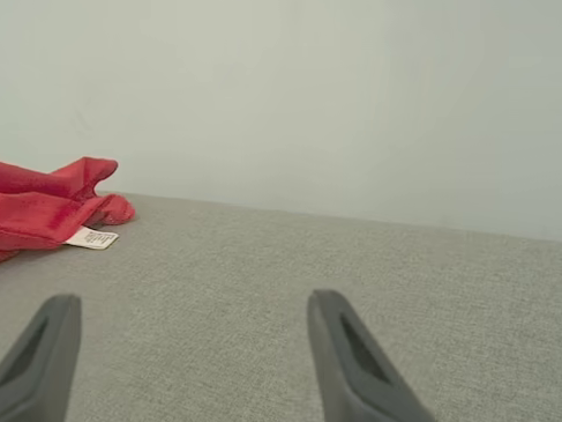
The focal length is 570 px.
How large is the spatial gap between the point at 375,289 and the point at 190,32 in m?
0.404

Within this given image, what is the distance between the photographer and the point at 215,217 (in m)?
0.432

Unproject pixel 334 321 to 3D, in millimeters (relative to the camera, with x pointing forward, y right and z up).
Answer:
(98, 9, -19)

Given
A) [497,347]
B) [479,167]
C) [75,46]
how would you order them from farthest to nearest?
[75,46] → [479,167] → [497,347]

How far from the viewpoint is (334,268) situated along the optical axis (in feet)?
1.095

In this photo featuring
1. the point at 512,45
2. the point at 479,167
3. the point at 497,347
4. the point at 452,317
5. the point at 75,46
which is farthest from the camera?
the point at 75,46

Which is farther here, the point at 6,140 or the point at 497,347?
the point at 6,140

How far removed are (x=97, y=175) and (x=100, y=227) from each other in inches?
2.62

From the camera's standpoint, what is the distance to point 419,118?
53.3 cm

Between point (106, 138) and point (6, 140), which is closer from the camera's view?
point (106, 138)

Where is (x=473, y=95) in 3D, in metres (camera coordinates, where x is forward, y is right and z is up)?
(0.506, 0.157, 0.093)

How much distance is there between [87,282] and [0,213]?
3.33 inches

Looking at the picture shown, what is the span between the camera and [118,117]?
696 millimetres

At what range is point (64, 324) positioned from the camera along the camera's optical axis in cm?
9.3

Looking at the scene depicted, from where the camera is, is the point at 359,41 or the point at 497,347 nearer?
the point at 497,347

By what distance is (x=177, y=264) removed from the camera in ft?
1.173

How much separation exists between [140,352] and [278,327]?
0.071 meters

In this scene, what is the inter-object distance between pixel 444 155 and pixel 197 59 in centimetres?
27.0

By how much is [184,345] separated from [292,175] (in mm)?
362

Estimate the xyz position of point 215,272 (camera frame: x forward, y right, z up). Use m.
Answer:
(0.342, -0.041, -0.037)

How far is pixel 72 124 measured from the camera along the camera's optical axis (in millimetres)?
737

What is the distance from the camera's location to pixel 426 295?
0.299 m

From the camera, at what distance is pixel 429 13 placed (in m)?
0.502
